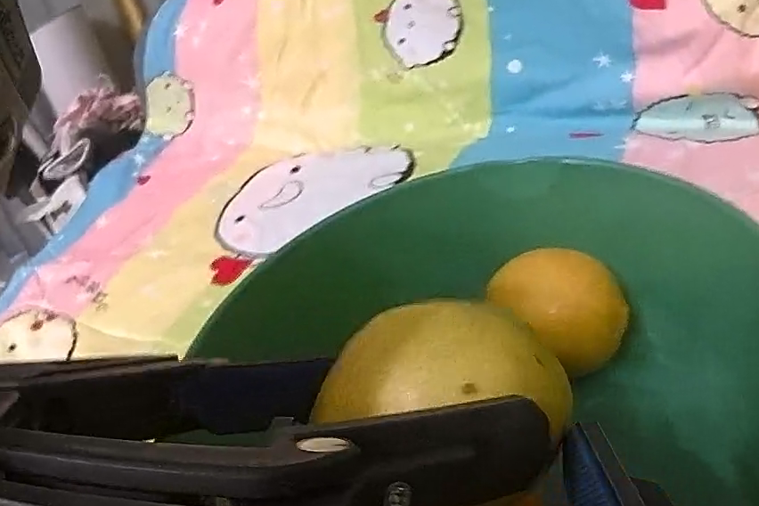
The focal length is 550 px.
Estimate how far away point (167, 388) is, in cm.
12.7
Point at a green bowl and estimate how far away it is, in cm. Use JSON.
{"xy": [721, 397], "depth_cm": 18.3}
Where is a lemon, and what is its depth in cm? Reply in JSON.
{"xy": [563, 293], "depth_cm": 20.5}
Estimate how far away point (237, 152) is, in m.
0.52
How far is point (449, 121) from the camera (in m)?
0.46
